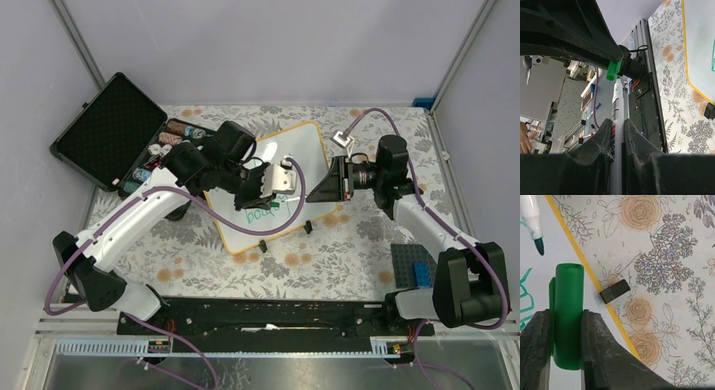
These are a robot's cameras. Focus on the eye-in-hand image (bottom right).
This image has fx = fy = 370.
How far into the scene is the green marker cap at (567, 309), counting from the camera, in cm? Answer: ~13.8 centimetres
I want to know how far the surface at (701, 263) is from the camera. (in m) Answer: ~0.386 metres
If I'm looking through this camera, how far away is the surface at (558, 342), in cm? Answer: ~13.7 centimetres
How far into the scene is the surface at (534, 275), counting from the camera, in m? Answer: ~0.320 metres
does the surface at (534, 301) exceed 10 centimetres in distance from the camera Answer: Yes
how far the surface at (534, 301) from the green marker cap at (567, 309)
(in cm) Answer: ~18.3 centimetres
